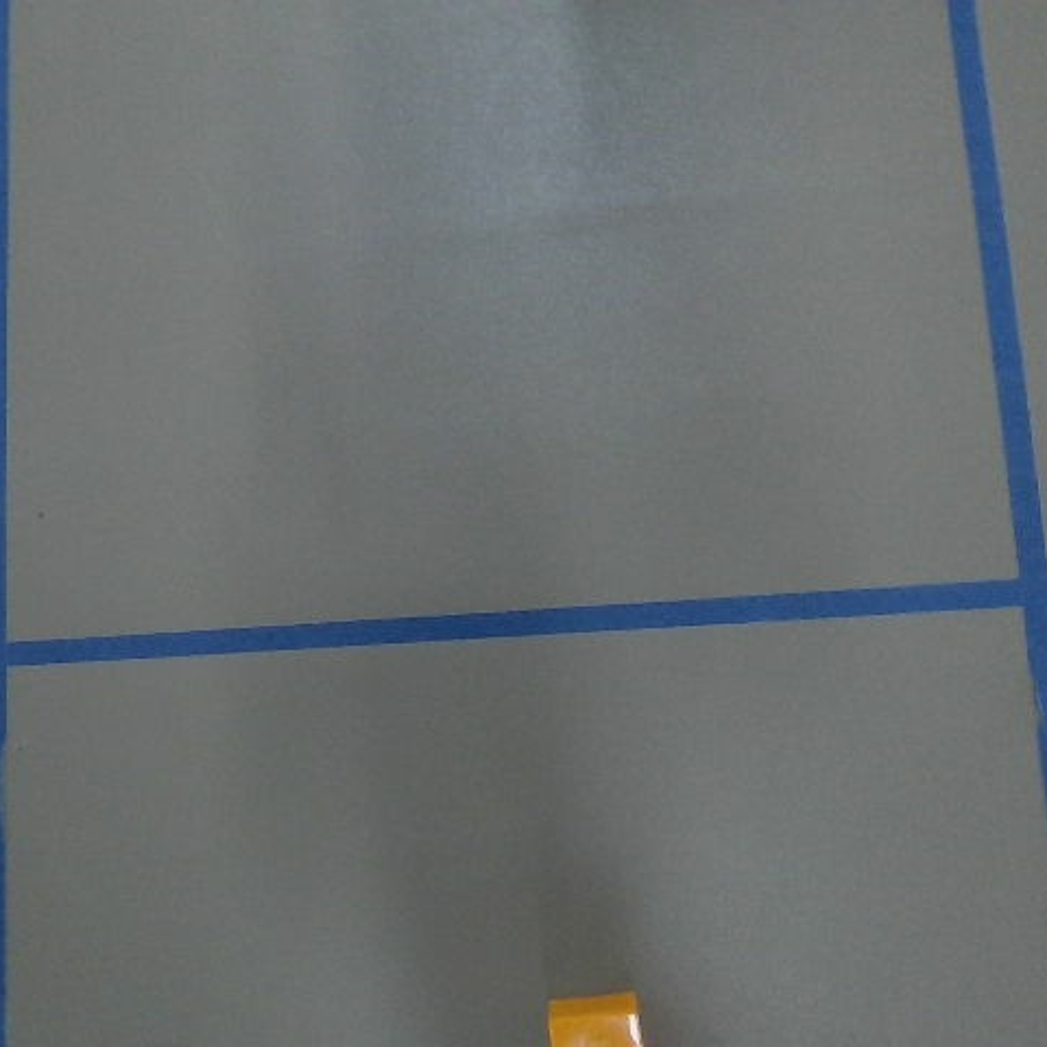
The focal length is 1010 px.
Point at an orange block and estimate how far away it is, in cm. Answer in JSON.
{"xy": [607, 1013], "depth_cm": 34.2}
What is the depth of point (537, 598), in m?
0.373
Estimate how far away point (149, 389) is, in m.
0.400
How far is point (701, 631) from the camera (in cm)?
36.5
